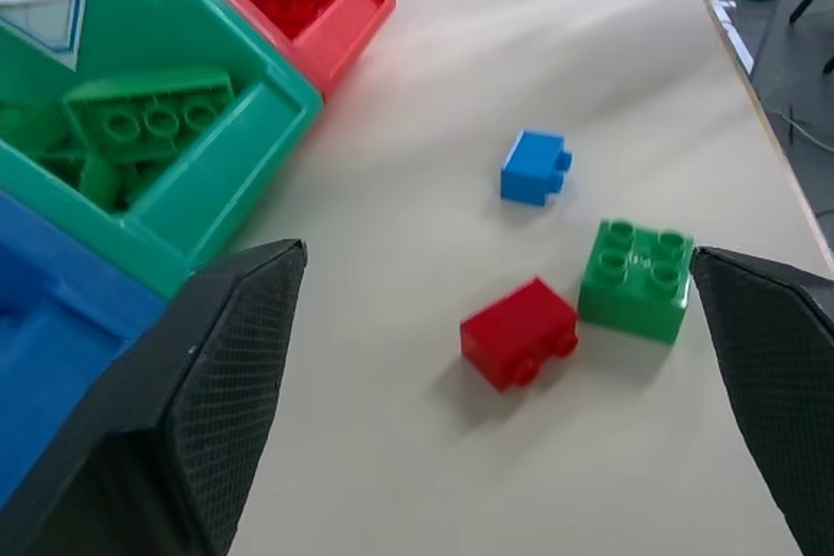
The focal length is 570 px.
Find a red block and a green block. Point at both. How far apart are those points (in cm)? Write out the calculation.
Red block: pixel (525, 329), depth ~ 17.2 cm
Green block: pixel (637, 275), depth ~ 18.2 cm
Offset in the image plane ~ 4.0 cm
Depth offset = 18.2 - 17.2 = 1.0 cm
Total distance = sqrt(offset in the image plane**2 + depth offset**2) = sqrt(4.0**2 + 1.0**2) = 4.1 cm
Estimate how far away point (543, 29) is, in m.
0.351
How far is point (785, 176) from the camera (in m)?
0.234
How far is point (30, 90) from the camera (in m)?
0.250
